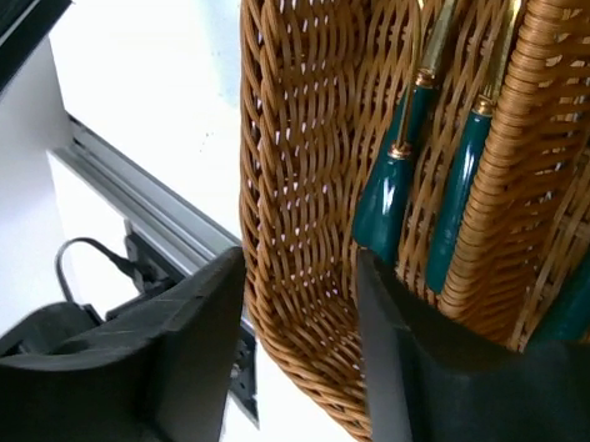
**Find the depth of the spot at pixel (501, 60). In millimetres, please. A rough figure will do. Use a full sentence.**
The spot at pixel (501, 60) lies at roughly 158 millimetres from the camera.

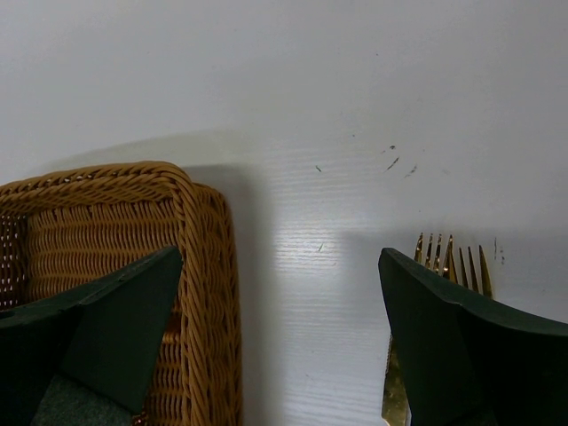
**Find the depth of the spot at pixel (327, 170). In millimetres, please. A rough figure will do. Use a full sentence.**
The spot at pixel (327, 170) lies at roughly 265 millimetres from the camera.

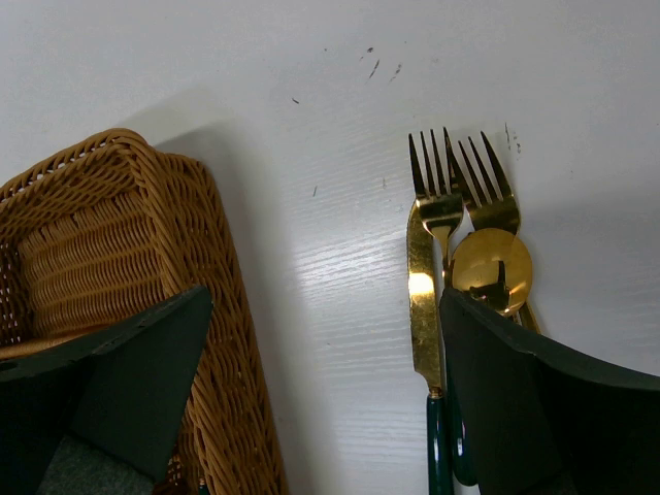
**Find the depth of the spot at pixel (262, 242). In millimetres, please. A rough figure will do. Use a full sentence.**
The spot at pixel (262, 242) lies at roughly 278 millimetres from the camera.

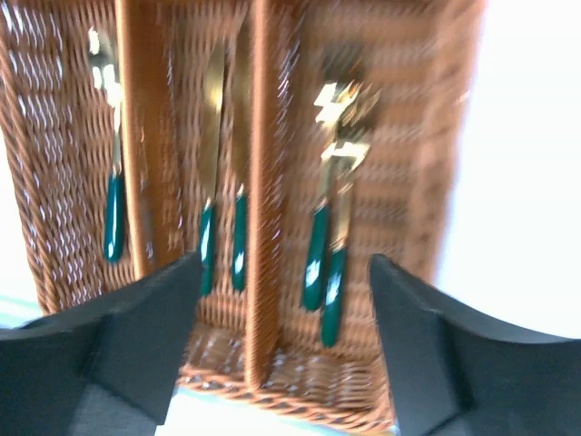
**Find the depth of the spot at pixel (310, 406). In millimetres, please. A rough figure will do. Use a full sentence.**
The spot at pixel (310, 406) lies at roughly 246 millimetres from the camera.

